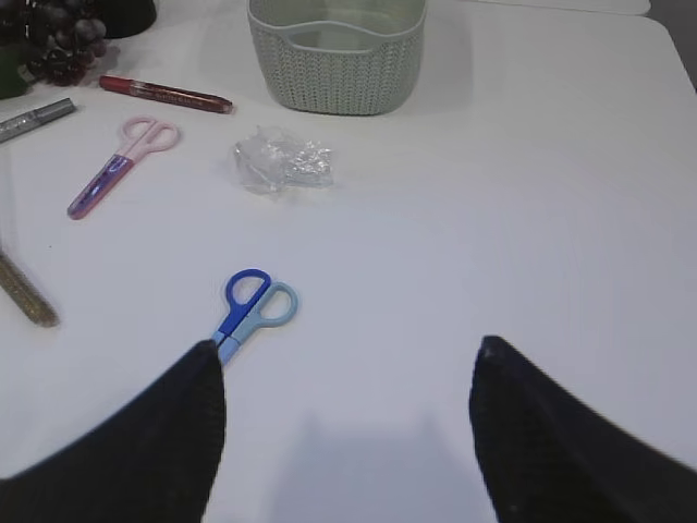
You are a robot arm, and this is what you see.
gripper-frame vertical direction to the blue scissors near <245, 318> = down
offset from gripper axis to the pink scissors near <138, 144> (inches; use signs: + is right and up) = [-6.8, -1.7]
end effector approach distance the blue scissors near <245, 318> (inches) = 8.4
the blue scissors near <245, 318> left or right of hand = left
